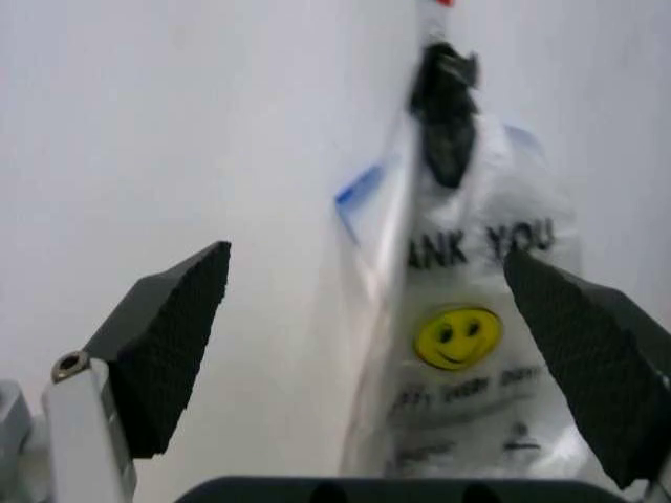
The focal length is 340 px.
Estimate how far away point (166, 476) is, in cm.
38.9
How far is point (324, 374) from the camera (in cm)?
42.0
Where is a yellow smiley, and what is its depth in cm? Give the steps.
Pixel: (457, 337)
Opposite edges: (414, 339), (498, 339)
Apparent span = 498 - 414 = 84 px
Physical span ≈ 10.7 cm
Distance from the camera = focal length * physical span / apparent span = 340 * 10.7 / 84 = 43.3 cm
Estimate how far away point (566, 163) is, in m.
0.529
